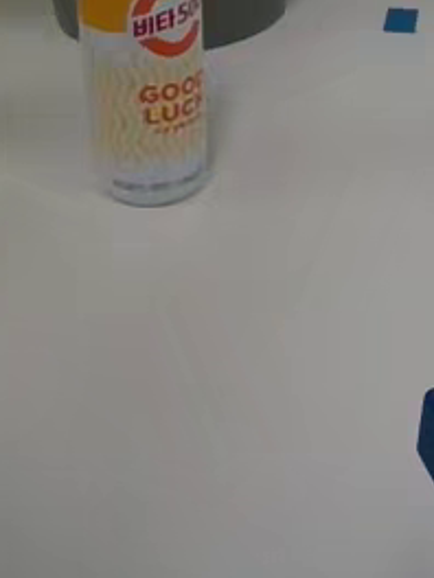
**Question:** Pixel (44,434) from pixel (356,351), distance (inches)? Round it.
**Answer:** 5in.

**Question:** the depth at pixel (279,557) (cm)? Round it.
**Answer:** 27cm.

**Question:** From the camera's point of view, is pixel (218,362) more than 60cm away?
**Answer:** No.

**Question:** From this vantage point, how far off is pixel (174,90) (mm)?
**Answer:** 357mm.

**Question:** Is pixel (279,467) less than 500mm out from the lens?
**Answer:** Yes.

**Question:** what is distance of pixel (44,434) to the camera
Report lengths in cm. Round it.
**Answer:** 30cm.

